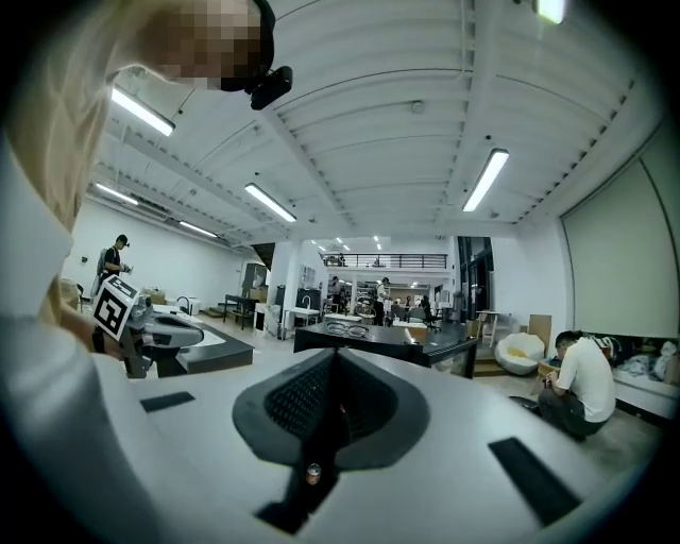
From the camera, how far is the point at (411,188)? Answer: Approximately 229 cm.
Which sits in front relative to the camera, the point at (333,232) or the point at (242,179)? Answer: The point at (242,179).
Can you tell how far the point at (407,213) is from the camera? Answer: Approximately 300 cm.
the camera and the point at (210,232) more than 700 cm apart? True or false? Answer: False.
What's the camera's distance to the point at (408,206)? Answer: Approximately 279 cm.
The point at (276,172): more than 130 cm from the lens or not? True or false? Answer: True.
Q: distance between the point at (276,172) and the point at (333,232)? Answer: Approximately 205 cm.
